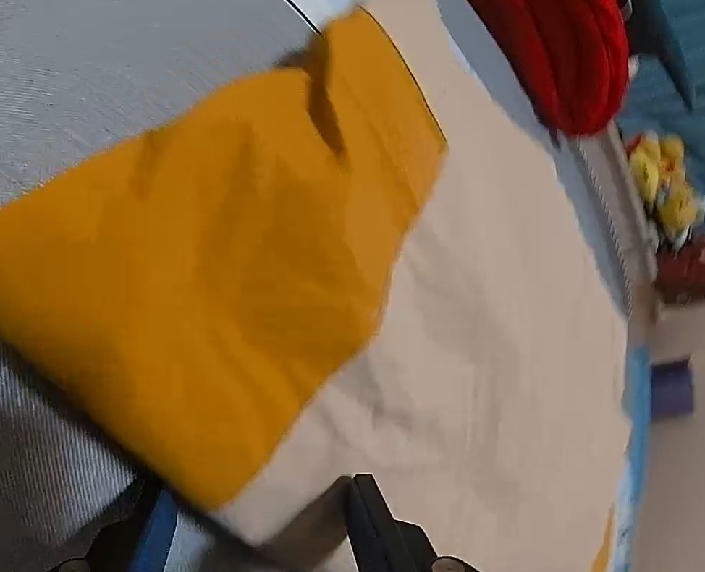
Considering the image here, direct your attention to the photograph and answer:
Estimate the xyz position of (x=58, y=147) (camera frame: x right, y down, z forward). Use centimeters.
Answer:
(-8.4, -4.6, 10.8)

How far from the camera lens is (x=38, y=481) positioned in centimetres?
7.7

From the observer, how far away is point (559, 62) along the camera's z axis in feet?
2.08

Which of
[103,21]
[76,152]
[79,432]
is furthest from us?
[103,21]

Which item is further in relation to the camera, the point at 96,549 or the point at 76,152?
the point at 76,152

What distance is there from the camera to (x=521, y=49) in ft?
2.11

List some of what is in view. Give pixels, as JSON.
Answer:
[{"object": "orange sleeve", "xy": [207, 282]}]

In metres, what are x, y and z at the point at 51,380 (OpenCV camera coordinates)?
(-0.071, 0.021, 0.086)

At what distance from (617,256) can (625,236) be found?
8.0 cm

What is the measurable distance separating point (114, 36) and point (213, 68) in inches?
1.75

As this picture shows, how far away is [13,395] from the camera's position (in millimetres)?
80

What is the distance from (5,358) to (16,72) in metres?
0.10

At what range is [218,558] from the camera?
0.11m

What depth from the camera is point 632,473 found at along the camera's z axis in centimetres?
94.4

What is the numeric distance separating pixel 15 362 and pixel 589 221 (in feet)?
3.57

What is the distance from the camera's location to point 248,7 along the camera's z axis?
0.651 feet

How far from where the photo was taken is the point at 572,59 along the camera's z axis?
2.012ft

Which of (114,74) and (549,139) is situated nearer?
(114,74)
